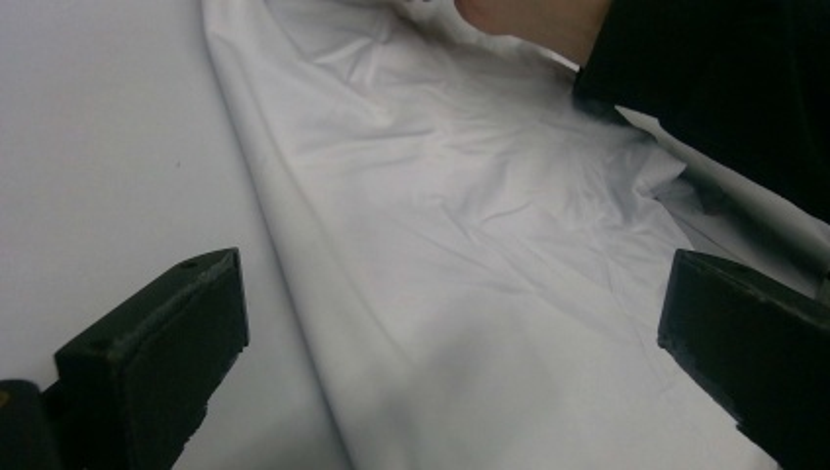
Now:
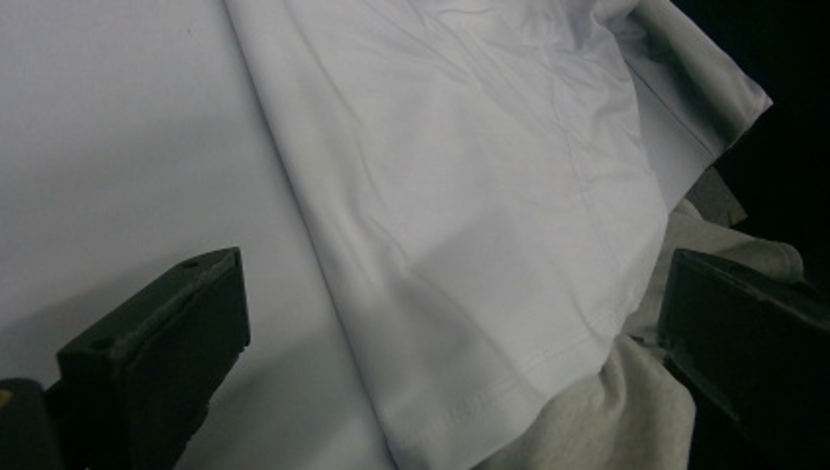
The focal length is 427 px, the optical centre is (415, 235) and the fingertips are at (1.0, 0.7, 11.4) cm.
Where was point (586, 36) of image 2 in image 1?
[633, 209]
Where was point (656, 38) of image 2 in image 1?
[707, 190]
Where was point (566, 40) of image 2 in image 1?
[613, 215]
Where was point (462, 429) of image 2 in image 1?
out of view
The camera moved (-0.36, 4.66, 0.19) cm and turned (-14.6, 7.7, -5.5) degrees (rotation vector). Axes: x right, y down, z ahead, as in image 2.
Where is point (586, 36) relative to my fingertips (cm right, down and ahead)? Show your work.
In image 1: (633, 209)
Lens distortion: small
Corrected for the turn = (633, 209) rotated by (14.6, -7.7, 5.5) degrees = (579, 119)
Shift in y = 119 - 36 = 83 px
Pixels from centre = 119 - 235 = -116 px
Depth = (focal length * move down - pixels from centre * move ahead) / shift = (427 * 4.66 - (-116) * 0.19) / 83 = (1989.82 - (-22.04)) / 83 = 2011.86 / 83 = 24.2 cm
Right of the camera ≈ 9.8 cm
Down from the camera ≈ -11.4 cm
From the fingertips = (right, down, depth) - fingertips = (9.8, -11.4, 24.2) - (1.0, 0.7, 11.4) = (8.8, -12.1, 12.8) cm
Between the fingers? no
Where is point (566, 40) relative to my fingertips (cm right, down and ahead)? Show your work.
In image 1: (613, 215)
Lens distortion: small
Corrected for the turn = (613, 215) rotated by (14.6, -7.7, 5.5) degrees = (559, 123)
Shift in y = 123 - 40 = 83 px
Pixels from centre = 123 - 235 = -112 px
Depth = (focal length * move down - pixels from centre * move ahead) / shift = (427 * 4.66 - (-112) * 0.19) / 83 = (1989.82 - (-21.28)) / 83 = 2011.1 / 83 = 24.2 cm
Right of the camera ≈ 8.7 cm
Down from the camera ≈ -11.2 cm
From the fingertips = (right, down, depth) - fingertips = (8.7, -11.2, 24.2) - (1.0, 0.7, 11.4) = (7.7, -11.9, 12.8) cm
Between the fingers? no
